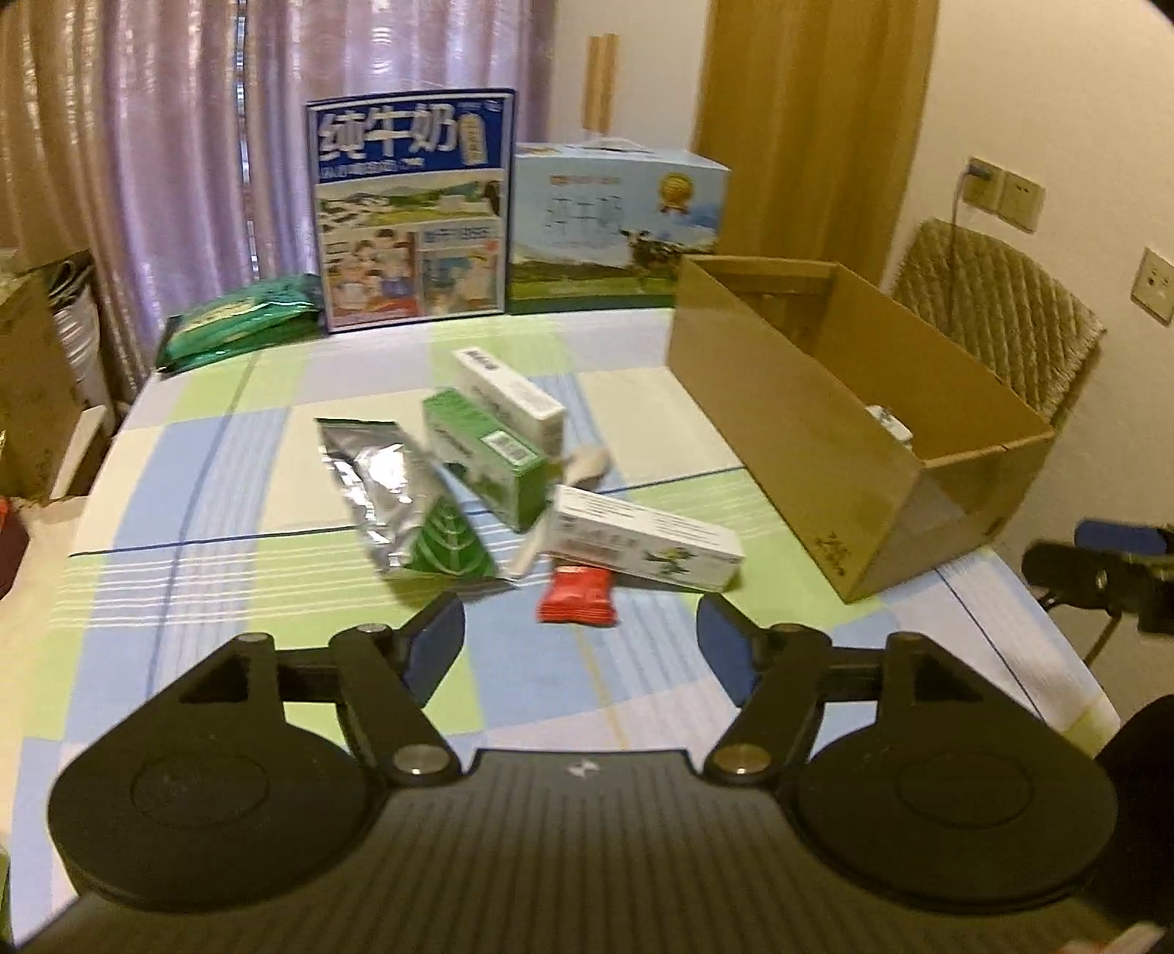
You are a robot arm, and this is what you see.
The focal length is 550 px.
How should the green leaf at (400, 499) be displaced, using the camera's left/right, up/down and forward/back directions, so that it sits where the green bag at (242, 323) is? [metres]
left 0.270, up 0.188, forward 0.177
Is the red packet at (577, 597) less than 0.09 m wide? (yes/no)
Yes
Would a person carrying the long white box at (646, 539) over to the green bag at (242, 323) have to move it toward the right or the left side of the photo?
left
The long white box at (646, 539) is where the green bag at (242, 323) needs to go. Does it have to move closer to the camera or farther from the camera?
closer
